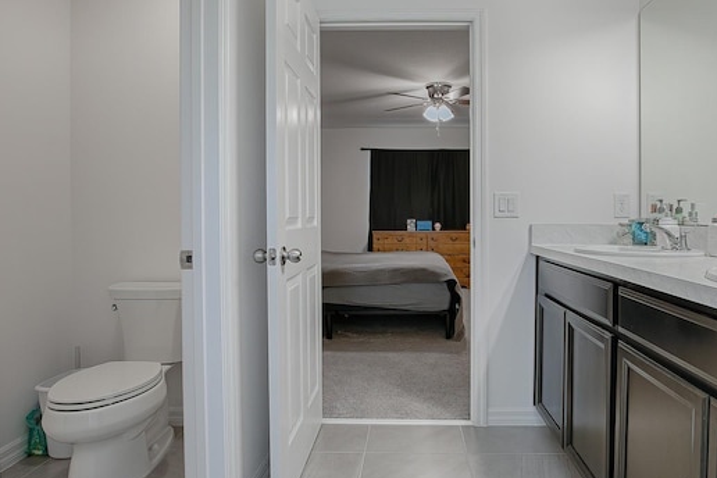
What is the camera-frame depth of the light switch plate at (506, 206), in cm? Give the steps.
Edge pixels: (493, 205), (518, 205)
Physical span parallel to the image plane ≈ 12.6 cm
Span in pixels = 518 − 493 = 25 px
Focal length ≈ 480 px
Depth = focal length × physical span ÷ span in pixels = 480 × 12.6 ÷ 25 = 241.9 cm
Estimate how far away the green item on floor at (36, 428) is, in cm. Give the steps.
Edge pixels: (37, 406), (37, 456)
Physical span parallel to the image plane ≈ 21.4 cm
Span in pixels = 456 − 406 = 50 px
Depth = focal length × physical span ÷ span in pixels = 480 × 21.4 ÷ 50 = 205.4 cm
